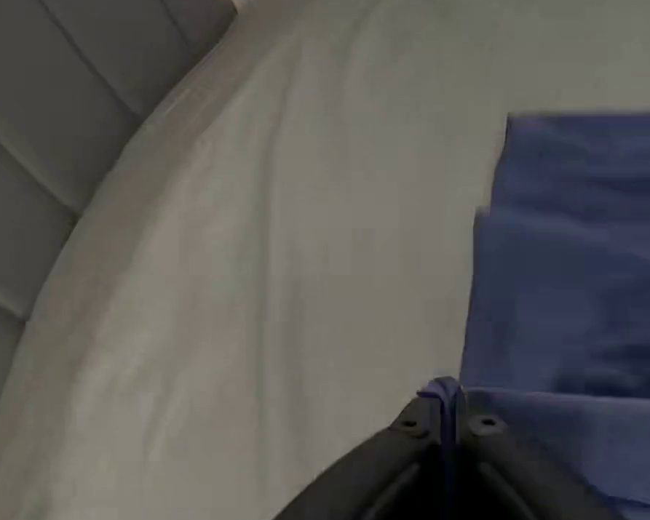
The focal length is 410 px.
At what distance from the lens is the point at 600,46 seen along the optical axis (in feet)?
0.702

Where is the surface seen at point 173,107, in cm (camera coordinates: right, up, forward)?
(-20.4, 18.8, 49.9)

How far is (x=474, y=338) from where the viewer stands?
0.165 meters

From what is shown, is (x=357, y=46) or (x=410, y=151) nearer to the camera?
(x=410, y=151)

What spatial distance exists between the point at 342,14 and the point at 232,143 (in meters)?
0.207

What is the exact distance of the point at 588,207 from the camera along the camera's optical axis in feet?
0.537

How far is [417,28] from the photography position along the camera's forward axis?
0.327 metres

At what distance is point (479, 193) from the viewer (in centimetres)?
20.2

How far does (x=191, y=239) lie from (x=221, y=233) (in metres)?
0.032

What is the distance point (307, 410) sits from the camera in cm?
18.8

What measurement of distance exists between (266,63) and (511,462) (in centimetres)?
45.5

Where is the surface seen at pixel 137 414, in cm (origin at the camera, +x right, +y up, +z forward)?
(-12.5, -9.8, 24.5)

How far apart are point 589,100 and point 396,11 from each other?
249mm

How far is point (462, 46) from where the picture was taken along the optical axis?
0.920 ft

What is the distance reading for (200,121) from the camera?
1.387 ft

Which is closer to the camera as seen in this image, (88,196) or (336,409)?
(336,409)

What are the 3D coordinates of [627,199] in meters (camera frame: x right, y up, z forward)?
(0.139, 0.027, 0.155)

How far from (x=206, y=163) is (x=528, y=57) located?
0.914ft

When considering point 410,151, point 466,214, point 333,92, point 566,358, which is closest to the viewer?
point 566,358

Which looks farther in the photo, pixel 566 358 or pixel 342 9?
pixel 342 9

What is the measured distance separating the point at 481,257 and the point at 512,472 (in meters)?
0.128

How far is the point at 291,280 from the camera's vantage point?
0.234 meters

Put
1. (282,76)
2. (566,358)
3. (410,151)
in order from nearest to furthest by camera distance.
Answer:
(566,358) < (410,151) < (282,76)
